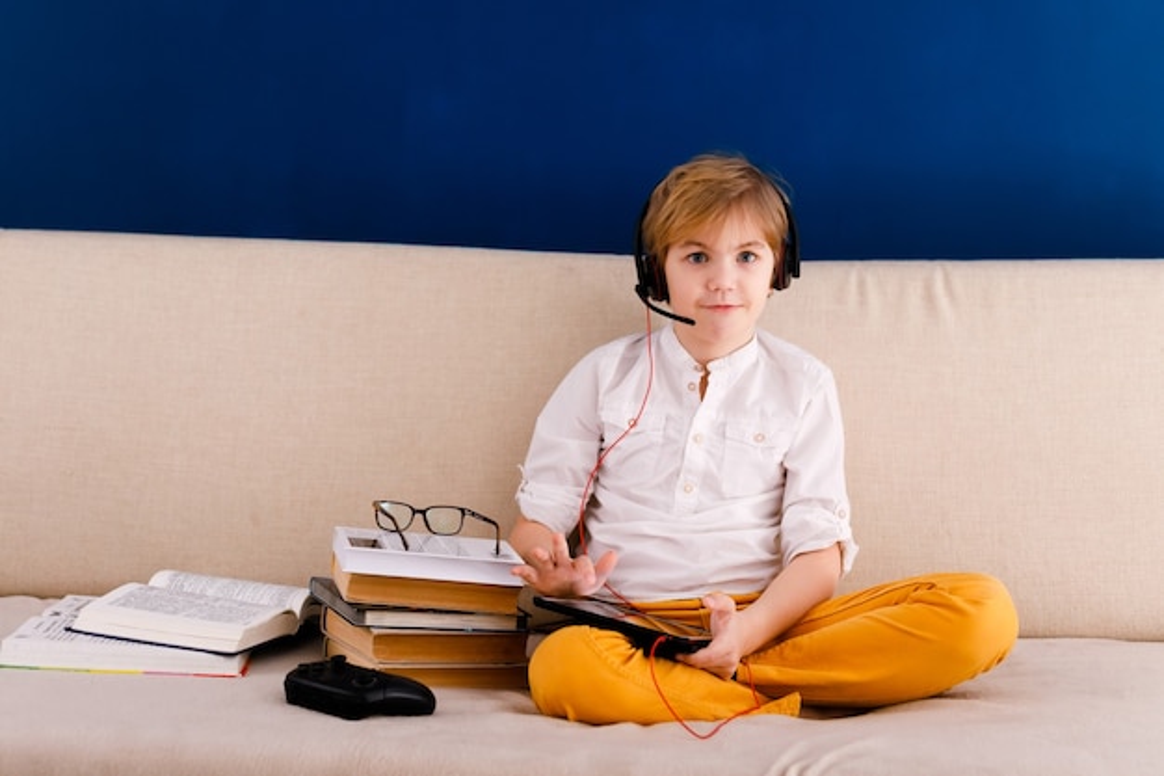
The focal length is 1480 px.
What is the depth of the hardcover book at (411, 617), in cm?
192.3
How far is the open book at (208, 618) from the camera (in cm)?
199.2
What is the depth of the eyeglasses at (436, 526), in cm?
224.0
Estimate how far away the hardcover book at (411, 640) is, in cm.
195.1
